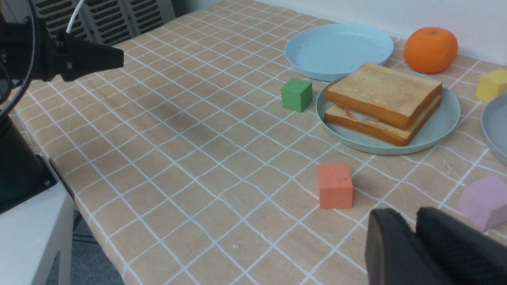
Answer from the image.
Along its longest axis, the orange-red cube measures 2 inches.
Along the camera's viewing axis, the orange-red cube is 15 inches out.
